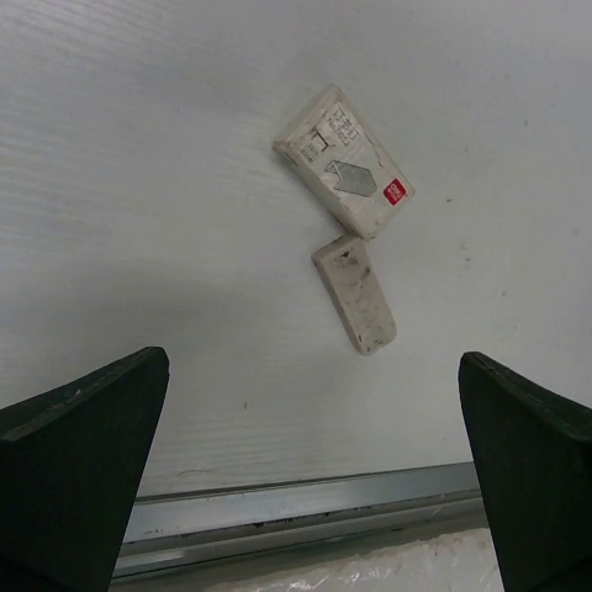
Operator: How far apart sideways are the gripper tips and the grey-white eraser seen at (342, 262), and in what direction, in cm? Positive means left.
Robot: -1.1
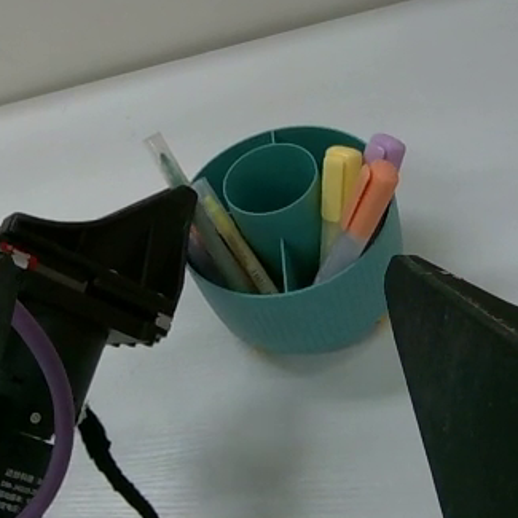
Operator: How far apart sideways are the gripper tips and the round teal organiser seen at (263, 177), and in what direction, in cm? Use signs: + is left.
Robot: -4.4
